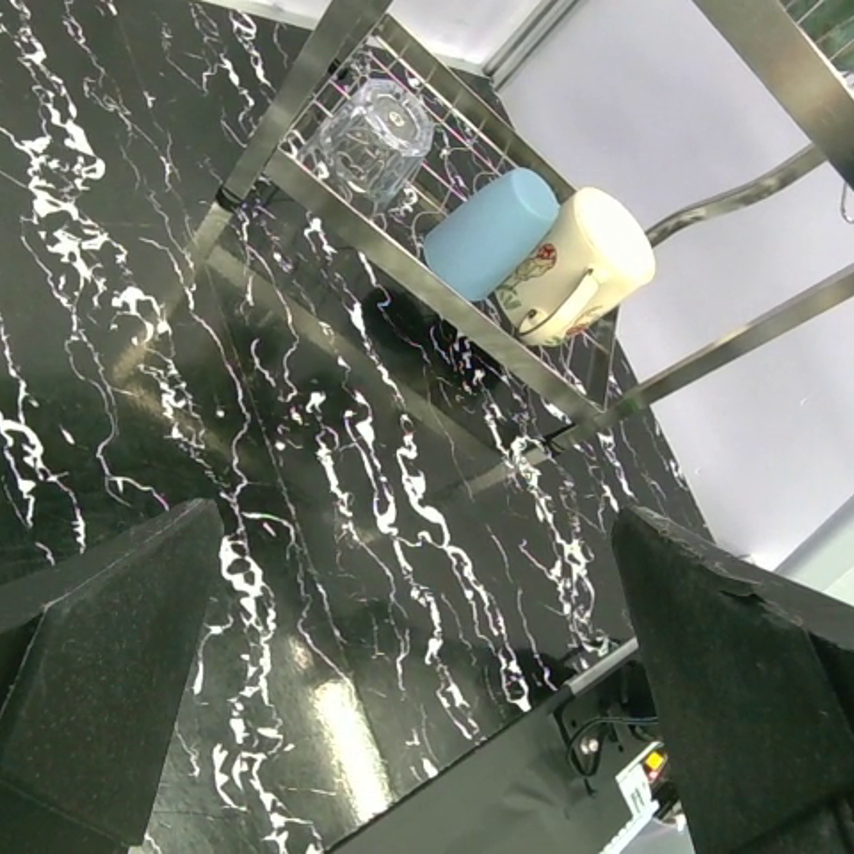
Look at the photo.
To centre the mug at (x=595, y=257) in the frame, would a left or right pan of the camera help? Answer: right
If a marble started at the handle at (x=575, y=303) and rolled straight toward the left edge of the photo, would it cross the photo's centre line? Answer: yes
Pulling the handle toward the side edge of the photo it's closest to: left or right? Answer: right
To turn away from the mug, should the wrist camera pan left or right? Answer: left
